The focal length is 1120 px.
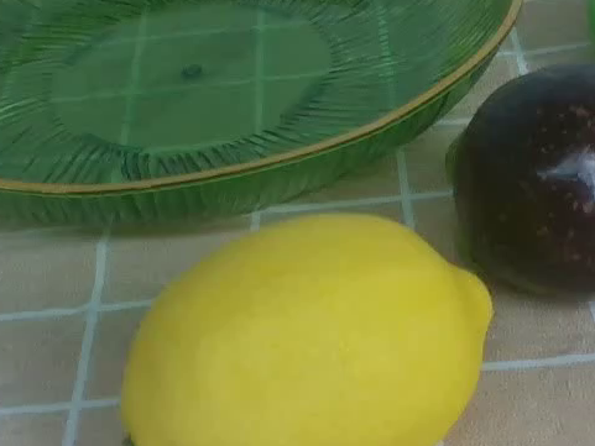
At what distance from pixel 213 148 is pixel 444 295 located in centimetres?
15.7

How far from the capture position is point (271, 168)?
1.033ft

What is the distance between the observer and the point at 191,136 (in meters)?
0.391

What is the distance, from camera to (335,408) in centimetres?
23.0

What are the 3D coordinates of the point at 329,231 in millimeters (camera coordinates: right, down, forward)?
(7, 2, 251)

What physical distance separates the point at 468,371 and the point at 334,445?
36 millimetres

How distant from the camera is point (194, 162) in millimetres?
378

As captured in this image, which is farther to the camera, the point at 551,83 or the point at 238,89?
the point at 238,89

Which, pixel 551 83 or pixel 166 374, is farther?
pixel 551 83

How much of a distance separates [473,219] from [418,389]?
7.3 centimetres

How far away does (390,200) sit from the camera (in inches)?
13.79

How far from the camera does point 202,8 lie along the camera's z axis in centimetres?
46.2

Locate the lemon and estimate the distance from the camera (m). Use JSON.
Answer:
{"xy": [299, 358], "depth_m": 0.229}

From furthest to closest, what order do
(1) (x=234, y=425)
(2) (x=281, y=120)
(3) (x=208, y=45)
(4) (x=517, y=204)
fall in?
1. (3) (x=208, y=45)
2. (2) (x=281, y=120)
3. (4) (x=517, y=204)
4. (1) (x=234, y=425)

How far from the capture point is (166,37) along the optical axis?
44.8 cm

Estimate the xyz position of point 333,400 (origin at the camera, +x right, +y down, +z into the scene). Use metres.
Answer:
(0.007, 0.037, 0.229)

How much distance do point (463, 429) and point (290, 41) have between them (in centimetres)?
20.3

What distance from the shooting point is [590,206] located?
10.76 inches
